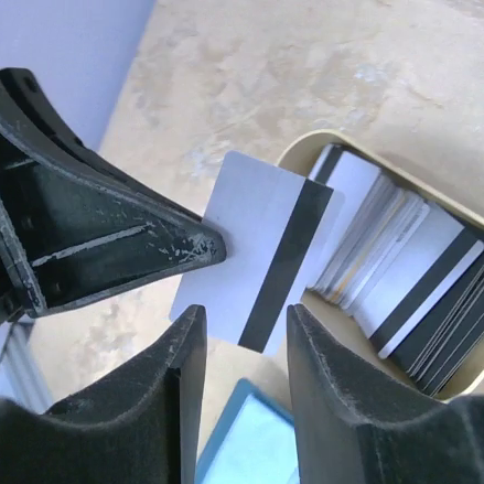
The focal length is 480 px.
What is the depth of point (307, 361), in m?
0.101
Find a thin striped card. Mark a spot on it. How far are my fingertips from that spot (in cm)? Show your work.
Where the fingertips would meet: pixel (245, 312), depth ≈ 15.0 cm
Thin striped card: pixel (260, 257), depth ≈ 20.7 cm
Forward = object depth − fingertip depth = 20.7 − 15.0 = 5.7 cm
Right of the fingertips ≈ 0.6 cm
Down from the fingertips ≈ -1.8 cm
Distance = √(forward² + right² + down²) = √(5.7² + 0.6² + (-1.8)²) = 6.0 cm
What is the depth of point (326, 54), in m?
0.375
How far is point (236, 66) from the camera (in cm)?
45.5
